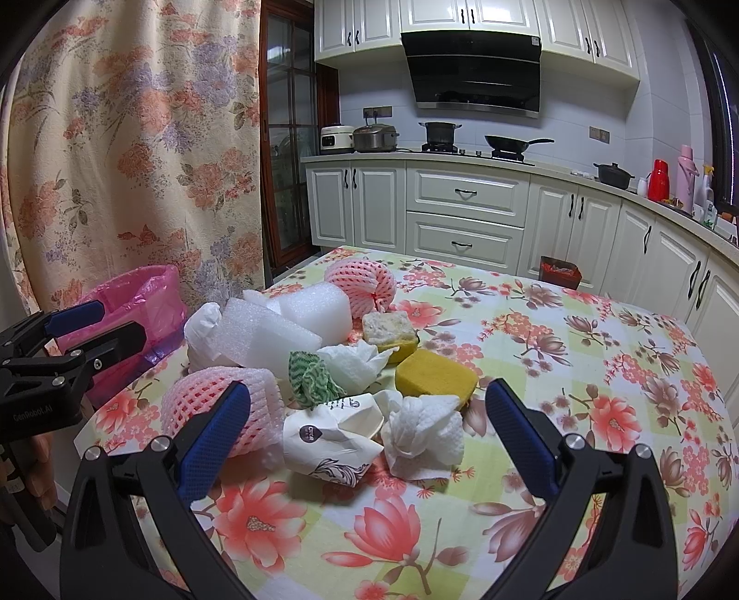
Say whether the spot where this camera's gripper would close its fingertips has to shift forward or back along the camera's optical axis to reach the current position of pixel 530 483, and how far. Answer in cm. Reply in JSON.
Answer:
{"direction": "back", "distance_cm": 6.3}

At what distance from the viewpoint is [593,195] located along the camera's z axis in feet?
3.649

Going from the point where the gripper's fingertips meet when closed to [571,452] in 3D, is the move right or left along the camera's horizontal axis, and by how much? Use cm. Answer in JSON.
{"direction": "right", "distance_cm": 5.7}

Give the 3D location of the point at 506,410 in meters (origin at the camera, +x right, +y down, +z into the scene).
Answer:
(0.052, 0.040, 0.092)

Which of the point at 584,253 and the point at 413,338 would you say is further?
the point at 584,253

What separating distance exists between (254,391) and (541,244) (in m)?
1.674

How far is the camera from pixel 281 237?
2.112 meters

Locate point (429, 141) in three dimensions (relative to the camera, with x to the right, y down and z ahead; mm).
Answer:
(402, -1055, 1613)

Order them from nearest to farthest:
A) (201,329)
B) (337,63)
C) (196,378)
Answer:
(196,378), (201,329), (337,63)

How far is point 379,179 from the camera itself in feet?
5.497

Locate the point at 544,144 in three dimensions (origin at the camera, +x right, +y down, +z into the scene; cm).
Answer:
(124.0, -111.9, 148.8)

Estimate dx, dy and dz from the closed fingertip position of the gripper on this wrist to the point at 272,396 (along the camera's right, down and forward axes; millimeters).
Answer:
(-72, 32, 67)

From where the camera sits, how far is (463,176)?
1.443 metres

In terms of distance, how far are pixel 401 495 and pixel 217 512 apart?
14.3 cm

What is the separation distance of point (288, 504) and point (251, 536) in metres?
0.041

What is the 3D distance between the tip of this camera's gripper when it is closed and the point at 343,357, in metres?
0.115

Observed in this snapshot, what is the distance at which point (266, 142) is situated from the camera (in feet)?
5.316

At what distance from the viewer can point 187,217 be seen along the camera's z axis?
0.502 meters

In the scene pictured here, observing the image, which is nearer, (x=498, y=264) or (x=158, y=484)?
(x=158, y=484)

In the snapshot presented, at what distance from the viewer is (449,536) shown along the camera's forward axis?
5.49 inches

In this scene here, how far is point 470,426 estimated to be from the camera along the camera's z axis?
0.220 meters

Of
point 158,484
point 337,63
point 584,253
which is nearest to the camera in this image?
point 158,484

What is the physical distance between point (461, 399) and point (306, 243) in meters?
2.198

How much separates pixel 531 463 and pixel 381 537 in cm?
13.7

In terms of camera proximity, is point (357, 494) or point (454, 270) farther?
point (454, 270)

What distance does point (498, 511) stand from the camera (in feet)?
0.489

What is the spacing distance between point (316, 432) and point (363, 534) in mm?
83
